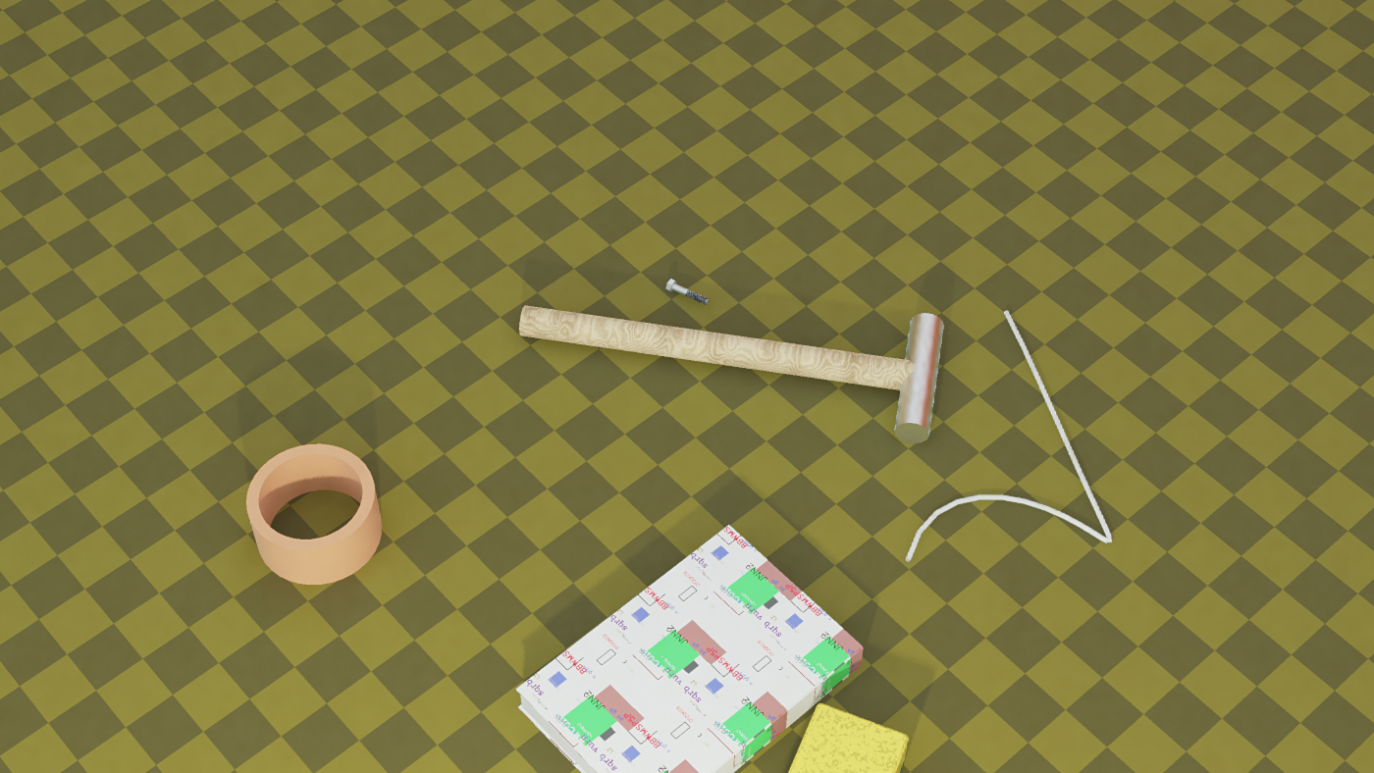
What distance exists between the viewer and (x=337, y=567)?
4.962 ft

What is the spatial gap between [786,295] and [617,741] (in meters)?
0.440

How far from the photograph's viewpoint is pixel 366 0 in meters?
1.902

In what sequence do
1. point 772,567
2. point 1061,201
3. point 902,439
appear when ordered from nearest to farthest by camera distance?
point 772,567 → point 902,439 → point 1061,201

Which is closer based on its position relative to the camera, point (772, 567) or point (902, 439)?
point (772, 567)

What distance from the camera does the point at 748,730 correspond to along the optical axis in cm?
142.3

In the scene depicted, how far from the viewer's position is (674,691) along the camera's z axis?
1441 millimetres

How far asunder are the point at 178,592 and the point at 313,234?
0.355m

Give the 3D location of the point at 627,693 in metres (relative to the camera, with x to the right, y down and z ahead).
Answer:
(-0.041, 0.214, 1.440)

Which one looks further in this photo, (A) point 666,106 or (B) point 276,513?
(A) point 666,106

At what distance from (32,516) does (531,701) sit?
423mm

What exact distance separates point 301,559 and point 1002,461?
0.537 metres

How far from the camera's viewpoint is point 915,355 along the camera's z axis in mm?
1624

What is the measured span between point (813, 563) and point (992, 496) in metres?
0.150

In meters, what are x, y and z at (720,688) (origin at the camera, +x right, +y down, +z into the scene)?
(0.024, 0.211, 1.443)

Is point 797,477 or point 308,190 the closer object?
point 797,477

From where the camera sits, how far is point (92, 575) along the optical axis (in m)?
1.527

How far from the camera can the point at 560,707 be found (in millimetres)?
1433

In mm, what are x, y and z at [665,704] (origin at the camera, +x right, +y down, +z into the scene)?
(-15, 222, 1435)

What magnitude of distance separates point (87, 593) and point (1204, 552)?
830 millimetres

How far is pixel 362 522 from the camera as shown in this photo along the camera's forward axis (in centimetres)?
149.9

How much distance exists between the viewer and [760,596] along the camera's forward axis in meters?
1.487

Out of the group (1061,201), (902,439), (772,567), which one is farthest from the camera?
(1061,201)
